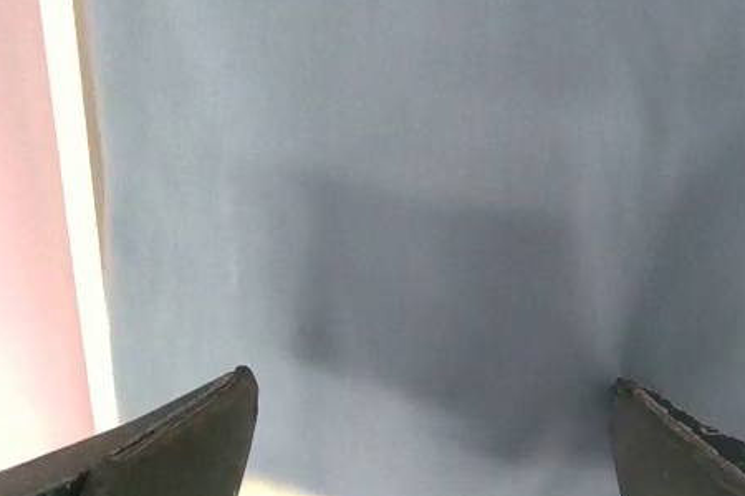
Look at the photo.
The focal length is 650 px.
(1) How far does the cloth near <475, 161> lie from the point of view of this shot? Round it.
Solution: 16 centimetres
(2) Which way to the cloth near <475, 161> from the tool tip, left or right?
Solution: right
